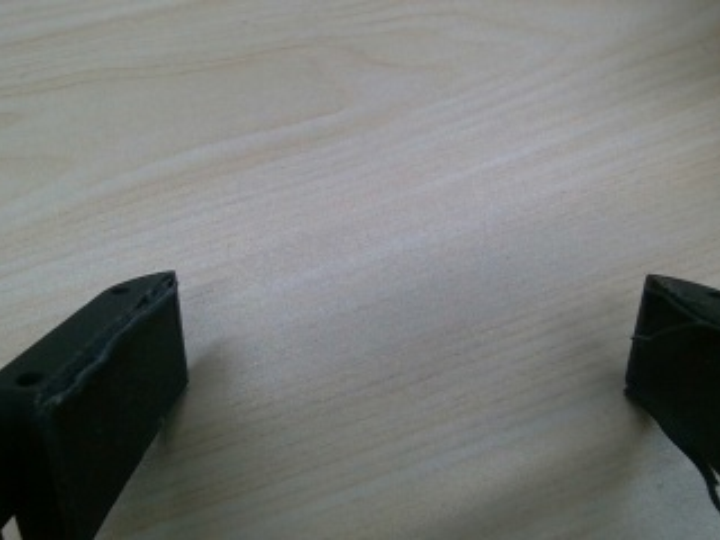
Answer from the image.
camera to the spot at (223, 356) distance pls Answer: 4.0 inches
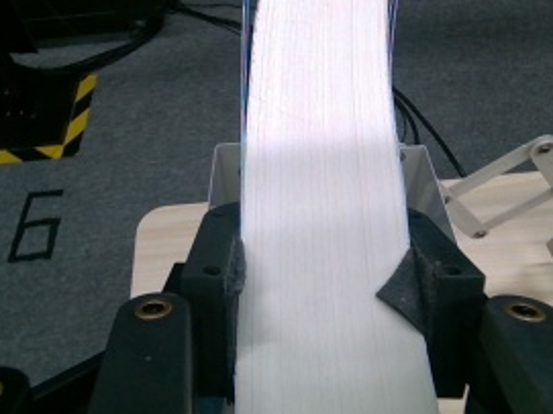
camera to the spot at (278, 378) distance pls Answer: 3.0 inches
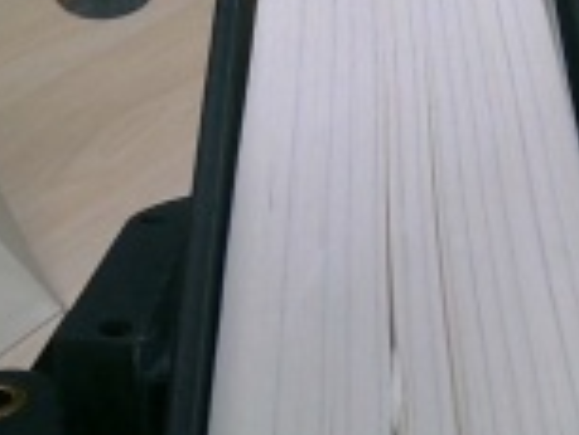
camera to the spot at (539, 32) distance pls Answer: 4.3 inches
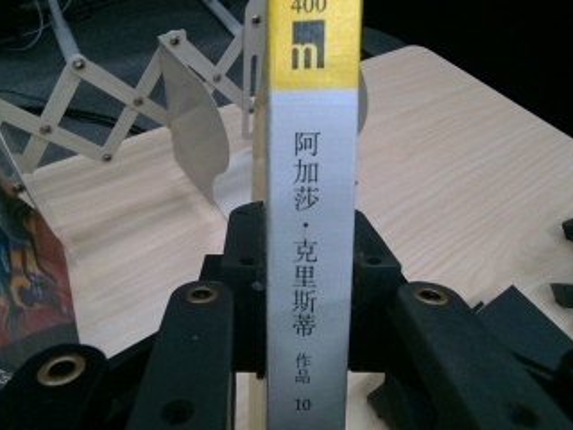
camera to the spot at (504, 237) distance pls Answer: 16.3 inches
